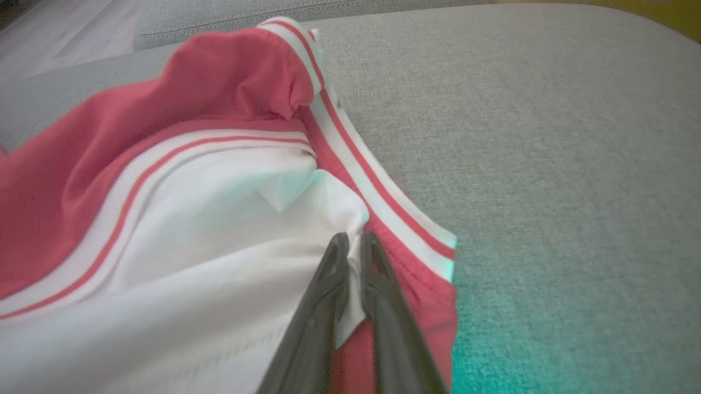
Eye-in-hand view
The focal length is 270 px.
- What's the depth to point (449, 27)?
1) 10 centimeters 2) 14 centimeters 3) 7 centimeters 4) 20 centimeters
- 4
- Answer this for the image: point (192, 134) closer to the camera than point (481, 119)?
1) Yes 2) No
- 1
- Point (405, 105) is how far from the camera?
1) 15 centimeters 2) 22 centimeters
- 1
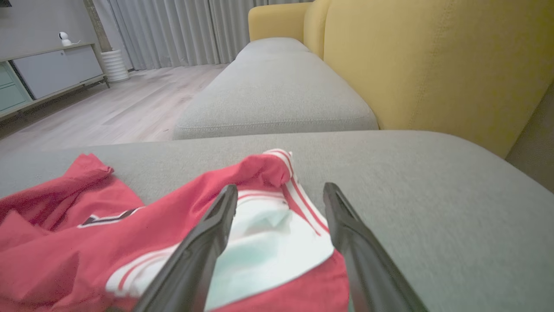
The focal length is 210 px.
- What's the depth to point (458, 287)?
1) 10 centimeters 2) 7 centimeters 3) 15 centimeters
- 3
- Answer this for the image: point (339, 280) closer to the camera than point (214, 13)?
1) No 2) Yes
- 2
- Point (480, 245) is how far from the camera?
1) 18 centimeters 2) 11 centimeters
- 1
